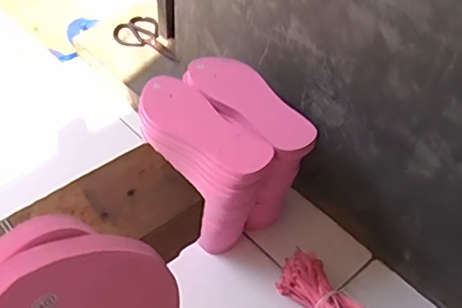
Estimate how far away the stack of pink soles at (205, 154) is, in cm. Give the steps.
Endpoints: (151, 78), (236, 242)
Real size ≈ 29.9 cm
Size in pixels = sqrt((236 - 151)^2 + (242 - 78)^2) = 185 px
Focal length ≈ 550 px
Distance from the camera = focal length * real size / size in pixels = 550 * 29.9 / 185 = 88.9 cm
